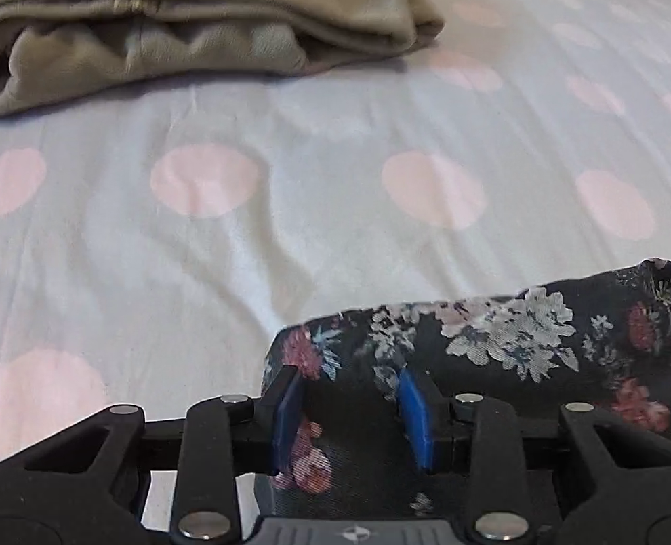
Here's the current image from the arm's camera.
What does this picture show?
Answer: It shows a two-fingered gripper above dark flowery fabric on a pale, spotted sheet, with a beige folded cloth item nearby.
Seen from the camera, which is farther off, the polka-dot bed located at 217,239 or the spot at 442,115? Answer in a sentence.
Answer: The spot at 442,115 lies farther out.
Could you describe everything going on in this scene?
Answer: A black gripper with blue pads on its fingers is positioned over a dark fabric item printed with flowers. The fabric lies on a pale sheet with pink polka dots, and a folded beige cloth item sits at the top left.
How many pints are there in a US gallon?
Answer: Eight pints
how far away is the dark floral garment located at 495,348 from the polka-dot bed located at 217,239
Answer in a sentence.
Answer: I get 17.7 cm.
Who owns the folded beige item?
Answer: I can't tell from the photo who owns it.
